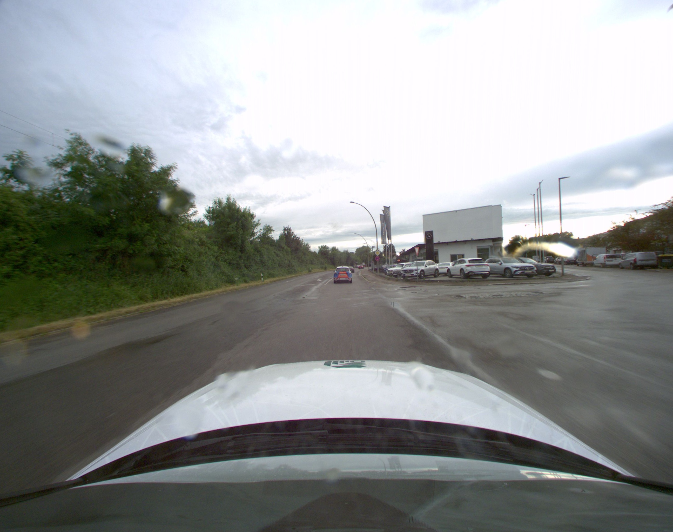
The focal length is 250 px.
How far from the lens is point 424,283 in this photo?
20.1m

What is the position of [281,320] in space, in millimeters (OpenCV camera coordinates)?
(-1754, 1618, 7330)

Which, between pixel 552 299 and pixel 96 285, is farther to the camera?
pixel 96 285

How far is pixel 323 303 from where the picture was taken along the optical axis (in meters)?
10.9

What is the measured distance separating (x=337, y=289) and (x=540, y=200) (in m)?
25.3

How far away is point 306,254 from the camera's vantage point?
66196 millimetres

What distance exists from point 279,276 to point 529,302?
3315cm

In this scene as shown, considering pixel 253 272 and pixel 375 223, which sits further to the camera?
pixel 375 223

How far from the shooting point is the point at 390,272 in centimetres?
3008

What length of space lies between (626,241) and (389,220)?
31.6m

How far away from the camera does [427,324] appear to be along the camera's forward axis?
21.6 ft

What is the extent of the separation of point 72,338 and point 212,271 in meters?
16.8

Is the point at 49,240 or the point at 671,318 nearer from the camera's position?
the point at 671,318

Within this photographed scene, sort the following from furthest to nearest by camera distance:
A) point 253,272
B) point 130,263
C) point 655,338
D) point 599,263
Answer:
point 599,263 > point 253,272 > point 130,263 > point 655,338

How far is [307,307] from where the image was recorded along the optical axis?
9597 millimetres

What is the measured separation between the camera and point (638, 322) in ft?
19.2

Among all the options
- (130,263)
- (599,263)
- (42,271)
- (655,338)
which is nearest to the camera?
(655,338)

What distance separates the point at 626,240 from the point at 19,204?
5596 centimetres

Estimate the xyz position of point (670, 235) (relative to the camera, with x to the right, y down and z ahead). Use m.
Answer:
(30.56, -2.62, 23.41)

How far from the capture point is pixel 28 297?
28.7ft

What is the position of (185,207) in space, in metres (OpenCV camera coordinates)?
(-9.05, -3.25, 14.66)

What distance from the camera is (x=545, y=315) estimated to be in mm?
6893

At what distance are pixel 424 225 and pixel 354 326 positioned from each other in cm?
4769
